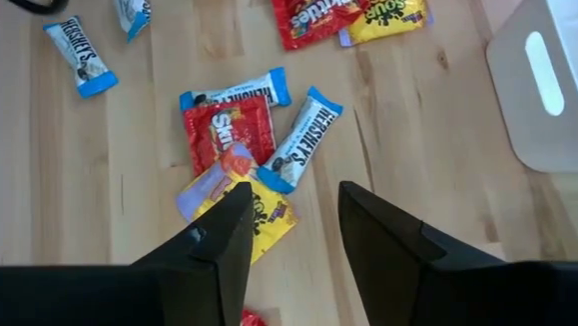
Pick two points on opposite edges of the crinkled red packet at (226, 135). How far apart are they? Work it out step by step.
True size ≈ 7.0 cm
Endpoints: (189, 142), (272, 128)
Apparent size = √((272 - 189)² + (142 - 128)²) = 84 px
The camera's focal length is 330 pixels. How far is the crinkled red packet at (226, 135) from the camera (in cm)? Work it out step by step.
Distance from the camera = focal length × true size / apparent size = 330 × 7.0 / 84 = 27.5 cm
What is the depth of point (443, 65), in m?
0.278
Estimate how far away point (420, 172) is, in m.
0.261
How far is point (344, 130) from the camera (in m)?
0.274
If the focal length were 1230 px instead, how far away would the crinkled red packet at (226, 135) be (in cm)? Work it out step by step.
Distance from the camera = focal length × true size / apparent size = 1230 × 7.0 / 84 = 102.5 cm
